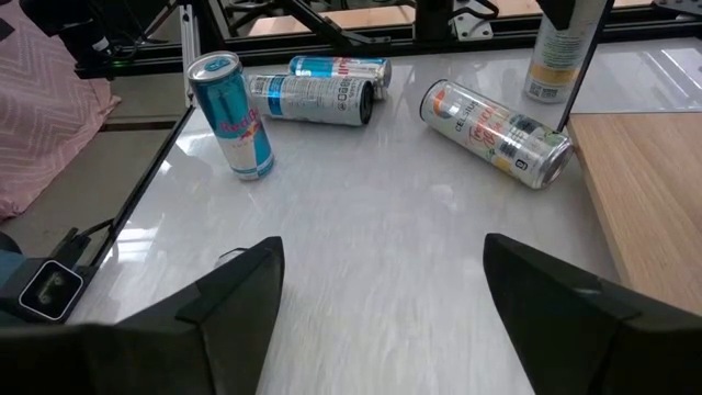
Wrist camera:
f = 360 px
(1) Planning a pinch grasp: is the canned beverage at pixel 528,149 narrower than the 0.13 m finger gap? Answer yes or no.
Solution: yes
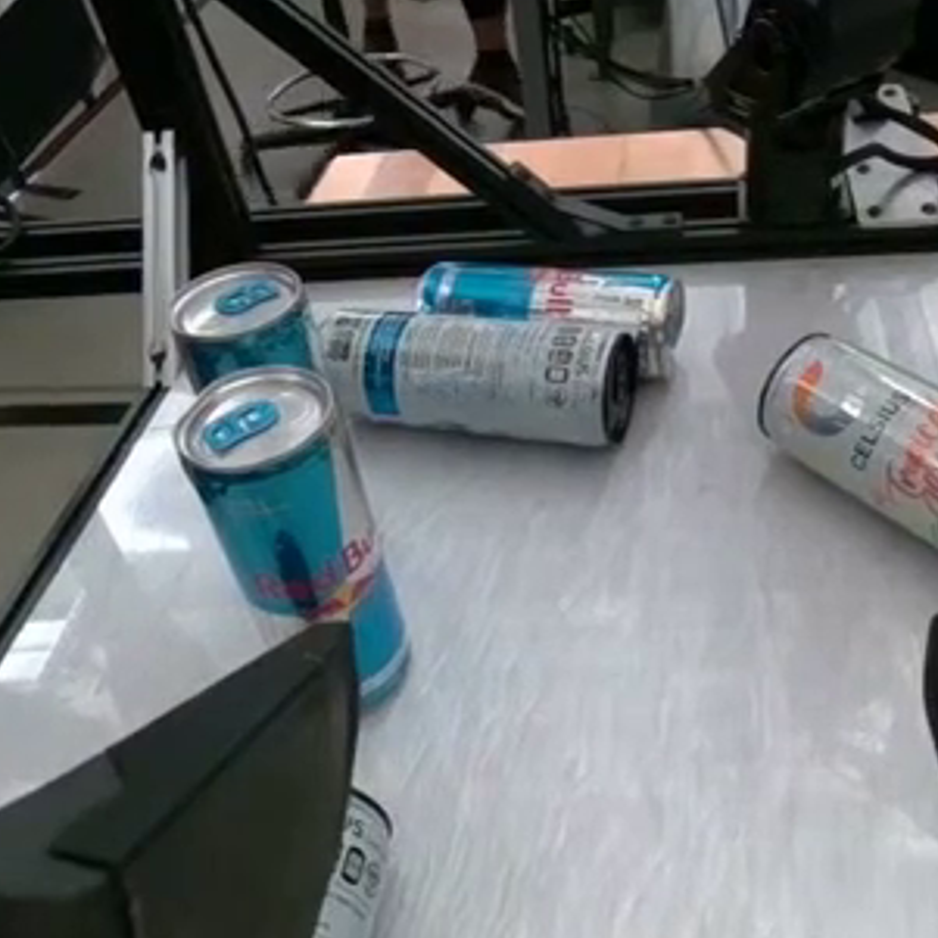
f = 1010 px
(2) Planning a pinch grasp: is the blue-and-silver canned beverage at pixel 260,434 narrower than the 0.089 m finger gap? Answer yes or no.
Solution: yes
